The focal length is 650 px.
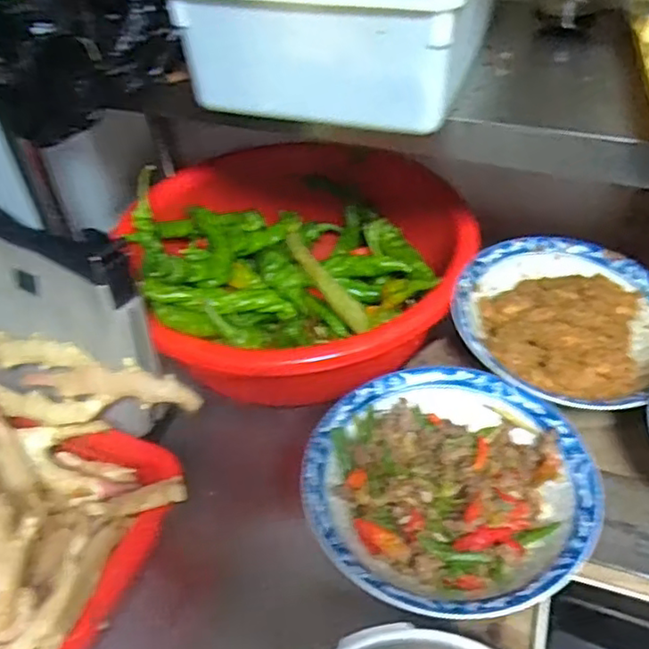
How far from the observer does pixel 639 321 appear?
2.073 ft

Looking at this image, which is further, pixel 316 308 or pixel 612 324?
pixel 316 308

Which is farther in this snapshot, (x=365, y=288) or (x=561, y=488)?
(x=365, y=288)

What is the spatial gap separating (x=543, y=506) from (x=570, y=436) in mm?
58

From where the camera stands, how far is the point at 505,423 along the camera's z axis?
538 mm

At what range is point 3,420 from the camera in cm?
55.2

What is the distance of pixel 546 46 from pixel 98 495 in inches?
23.91

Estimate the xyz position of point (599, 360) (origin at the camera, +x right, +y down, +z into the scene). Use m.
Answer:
(0.248, 0.033, 0.584)

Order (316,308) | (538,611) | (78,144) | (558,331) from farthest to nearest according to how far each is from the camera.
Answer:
(78,144) → (316,308) → (558,331) → (538,611)

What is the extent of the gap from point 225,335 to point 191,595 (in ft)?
0.76

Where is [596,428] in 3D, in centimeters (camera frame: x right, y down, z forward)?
(24.5, 9.4, 58.2)

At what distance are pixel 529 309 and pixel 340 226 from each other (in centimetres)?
32.1

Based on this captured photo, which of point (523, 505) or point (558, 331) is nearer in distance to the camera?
point (523, 505)

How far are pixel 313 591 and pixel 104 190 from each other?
69.5cm

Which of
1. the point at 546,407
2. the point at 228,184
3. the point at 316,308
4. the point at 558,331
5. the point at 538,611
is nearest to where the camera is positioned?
the point at 538,611

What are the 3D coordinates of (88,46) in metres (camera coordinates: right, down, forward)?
(-0.210, -0.247, 0.576)

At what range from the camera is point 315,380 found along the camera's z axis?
0.65m

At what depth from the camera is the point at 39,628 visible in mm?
380

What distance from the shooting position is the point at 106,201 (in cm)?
101.4

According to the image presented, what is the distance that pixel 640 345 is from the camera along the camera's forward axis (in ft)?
2.04

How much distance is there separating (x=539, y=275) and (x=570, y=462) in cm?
24.8

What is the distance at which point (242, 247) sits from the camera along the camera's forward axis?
78.2cm

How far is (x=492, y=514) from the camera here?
47.9 centimetres
